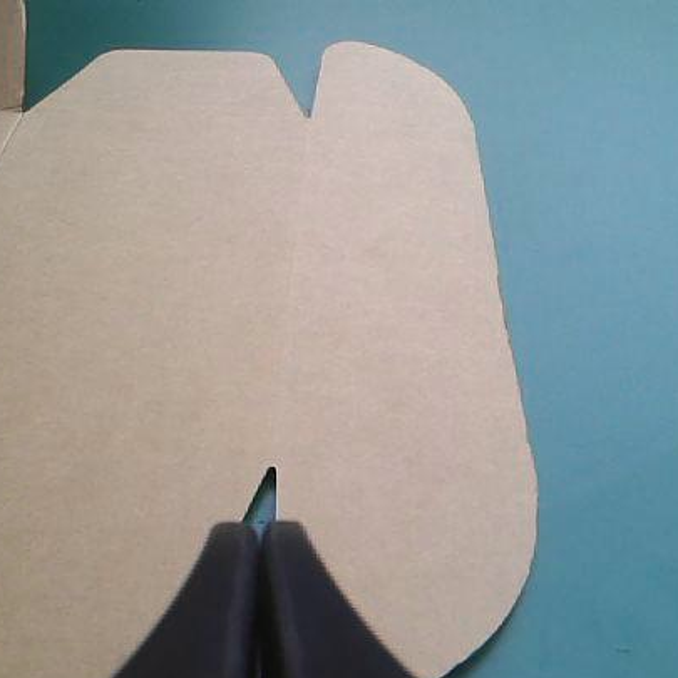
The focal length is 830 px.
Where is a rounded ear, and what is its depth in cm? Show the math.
Pixel: (414, 333)
Opposite edges: (290, 362), (513, 362)
Apparent size = 513 − 290 = 223 px
Real size ≈ 9.3 cm
Distance from the camera = focal length × real size / apparent size = 830 × 9.3 / 223 = 34.6 cm
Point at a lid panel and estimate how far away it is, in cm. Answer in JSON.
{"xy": [126, 333], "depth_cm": 35.3}
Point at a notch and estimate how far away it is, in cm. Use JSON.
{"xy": [268, 482], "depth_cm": 30.7}
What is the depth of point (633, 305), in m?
0.386
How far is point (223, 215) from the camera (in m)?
0.411
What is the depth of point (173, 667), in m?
0.081
